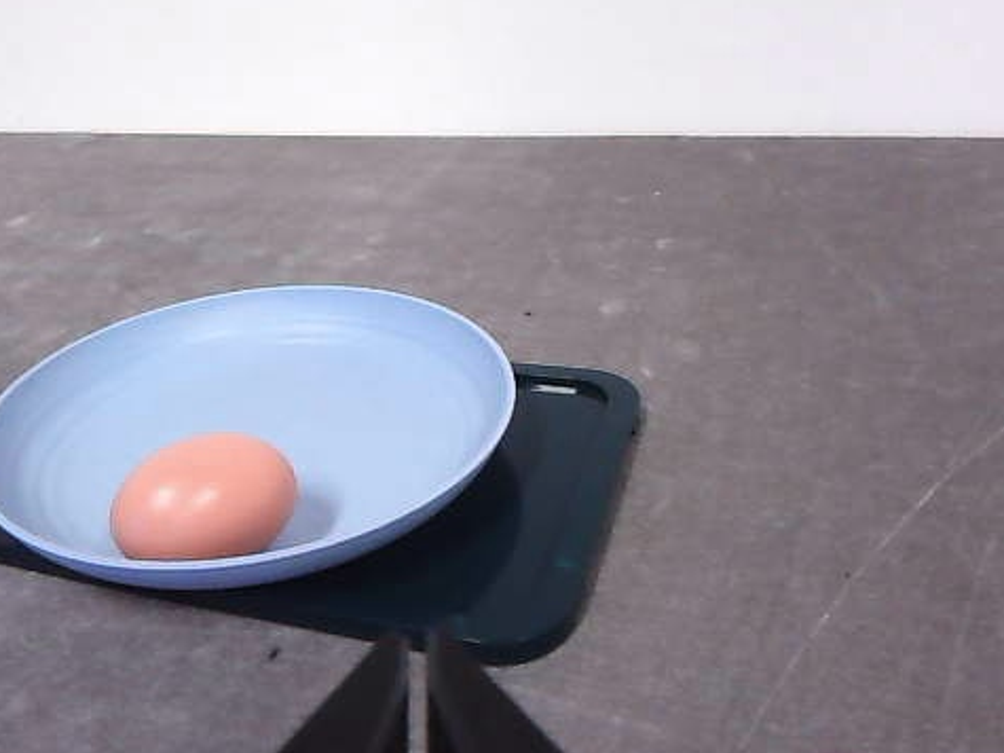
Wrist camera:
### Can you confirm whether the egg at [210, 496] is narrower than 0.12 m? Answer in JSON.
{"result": true}

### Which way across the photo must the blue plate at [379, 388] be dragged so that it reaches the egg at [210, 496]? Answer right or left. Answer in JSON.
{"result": "left"}

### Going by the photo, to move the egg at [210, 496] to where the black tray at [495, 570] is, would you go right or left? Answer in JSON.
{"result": "right"}

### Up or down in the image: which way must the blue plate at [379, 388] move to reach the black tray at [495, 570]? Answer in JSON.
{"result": "down"}

